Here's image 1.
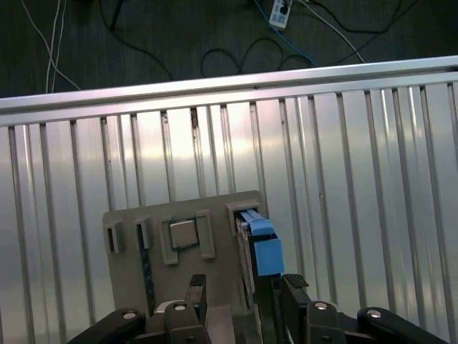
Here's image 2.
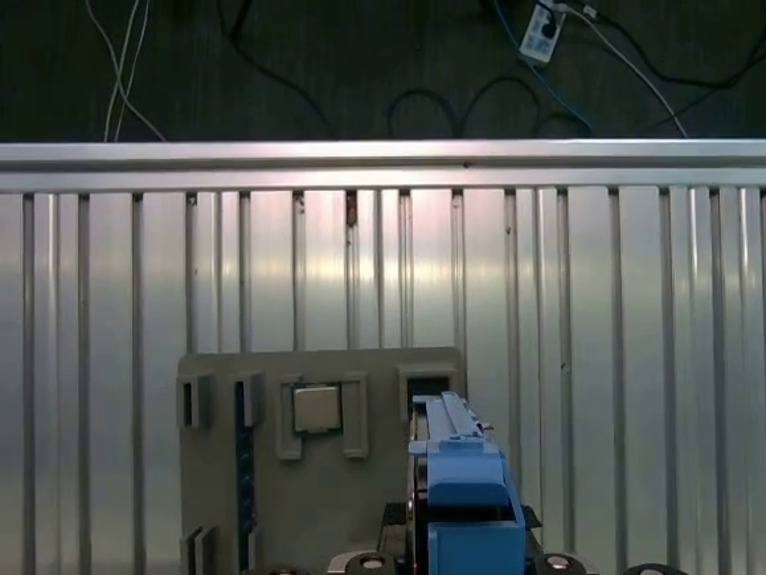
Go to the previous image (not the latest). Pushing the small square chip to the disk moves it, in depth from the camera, closer
